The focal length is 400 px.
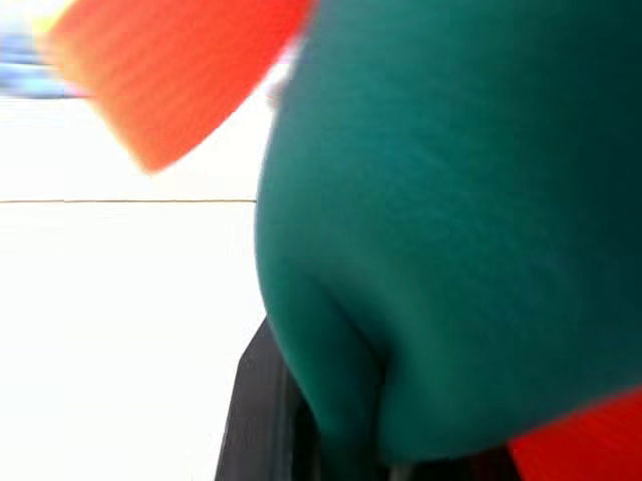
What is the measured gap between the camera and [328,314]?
2.37 inches

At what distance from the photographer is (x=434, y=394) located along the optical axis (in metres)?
0.06

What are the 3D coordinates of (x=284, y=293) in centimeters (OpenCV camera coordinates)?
(-0.5, 0.8, 6.1)

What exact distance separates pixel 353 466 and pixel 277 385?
18 mm

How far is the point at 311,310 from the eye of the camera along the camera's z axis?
6.0 cm

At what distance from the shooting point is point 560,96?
0.05 meters

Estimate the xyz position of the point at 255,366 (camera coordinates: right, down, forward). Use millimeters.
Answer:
(-10, 21, 66)

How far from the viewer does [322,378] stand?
6.0 centimetres

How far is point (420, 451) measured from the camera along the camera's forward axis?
0.194 feet

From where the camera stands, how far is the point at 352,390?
6.0 centimetres

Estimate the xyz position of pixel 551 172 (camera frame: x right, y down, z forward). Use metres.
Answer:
(0.030, -0.009, 0.050)

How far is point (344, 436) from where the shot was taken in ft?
0.20

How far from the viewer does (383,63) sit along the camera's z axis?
0.06m

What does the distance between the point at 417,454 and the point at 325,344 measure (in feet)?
0.07
